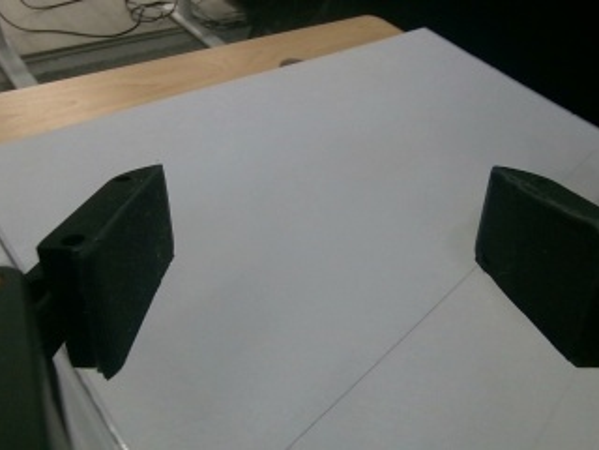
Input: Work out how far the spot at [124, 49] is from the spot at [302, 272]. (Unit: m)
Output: 1.868 m.
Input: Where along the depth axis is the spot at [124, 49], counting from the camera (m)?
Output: 1.779 m.
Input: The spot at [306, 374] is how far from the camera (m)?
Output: 0.234 m.
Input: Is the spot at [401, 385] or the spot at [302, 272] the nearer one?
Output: The spot at [401, 385].
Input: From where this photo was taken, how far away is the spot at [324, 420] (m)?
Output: 0.219 m.
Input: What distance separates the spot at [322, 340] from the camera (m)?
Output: 0.250 m.
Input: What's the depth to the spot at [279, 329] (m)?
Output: 0.250 m.
